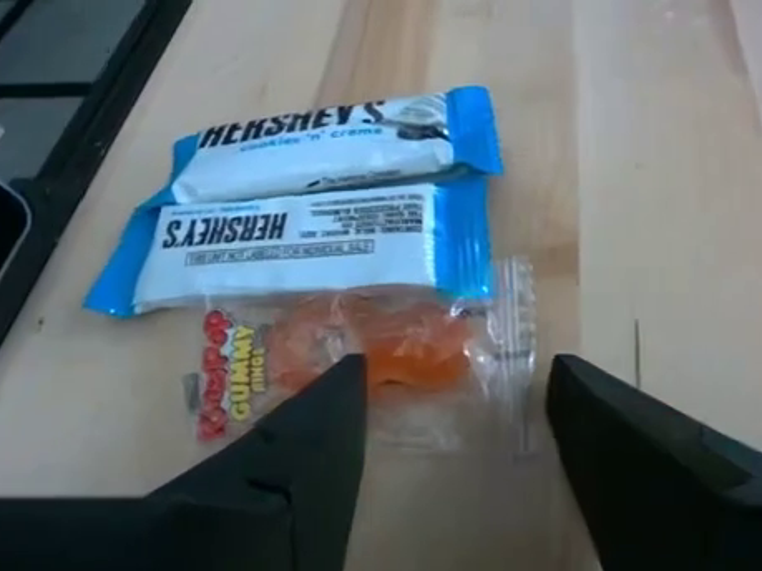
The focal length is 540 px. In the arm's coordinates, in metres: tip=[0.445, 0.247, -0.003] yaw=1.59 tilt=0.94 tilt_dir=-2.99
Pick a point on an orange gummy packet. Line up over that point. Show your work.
Orange gummy packet: pixel (392, 359)
Going straight down, the gripper lands at: (478, 390)
Offset right in the picture ≈ -0.018 m
Offset up in the picture ≈ 0.007 m
Picture right, in the arm's axes = (cos(yaw), sin(yaw)) = (cos(1.59), sin(1.59)) = (-0.019, 1.000)
Picture up, in the arm's axes = (-sin(yaw), cos(yaw)) = (-1.000, -0.019)
Move = offset right * picture right + offset up * picture up = -0.018 * (-0.019, 1.000) + 0.007 * (-1.000, -0.019) = (-0.007, -0.018) m
New position = tip + move = (0.445, 0.247) + (-0.007, -0.018) = (0.438, 0.229) m
Distance to move = sqrt((-0.007)^2 + (-0.018)^2) = 0.019 m
Lined up before the move (within 0.02 m)? 0.019 < 0.02, so yes
